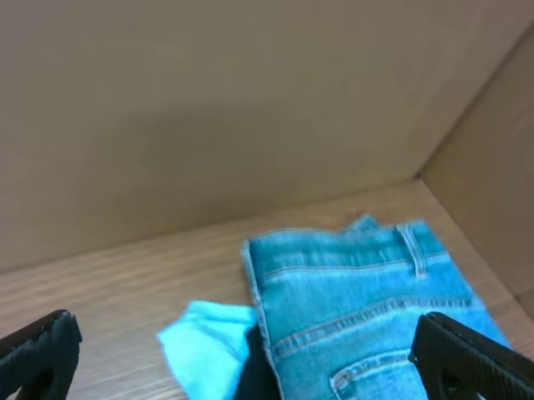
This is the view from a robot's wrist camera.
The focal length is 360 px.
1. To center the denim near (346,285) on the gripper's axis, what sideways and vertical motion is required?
To center the denim near (346,285) on the tool axis, the gripper moves 80 millimetres to the right and 113 millimetres down.
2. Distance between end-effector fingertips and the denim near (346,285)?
The distance from the fingertips to the denim near (346,285) is 214 millimetres.
